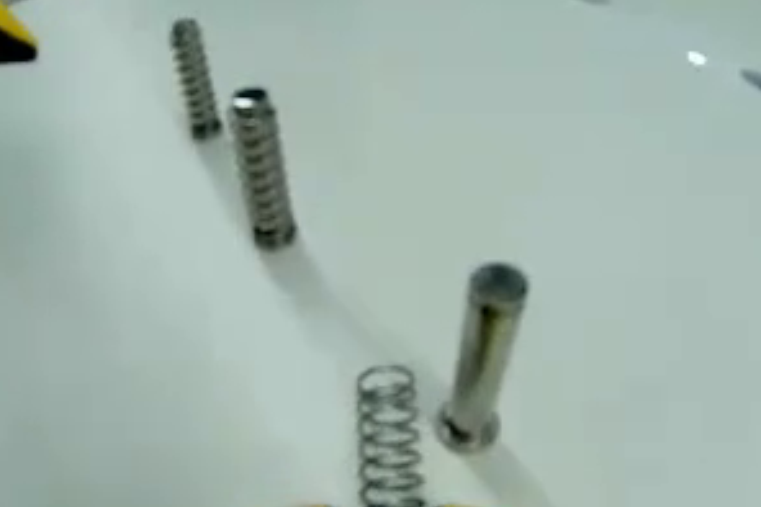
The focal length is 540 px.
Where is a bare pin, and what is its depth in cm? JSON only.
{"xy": [482, 353], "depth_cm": 10.6}
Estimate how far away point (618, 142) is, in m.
0.237
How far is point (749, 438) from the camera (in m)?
0.128
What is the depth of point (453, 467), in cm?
13.1
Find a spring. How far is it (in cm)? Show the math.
Position in the image: (384, 454)
Edge pixels: (357, 469), (419, 467)
Span in the image = sqrt((419 - 357)^2 + (469 - 467)^2) = 62 px
True span: about 1.6 cm
Distance = focal length * true span / span in the image = 540 * 1.6 / 62 = 13.9 cm
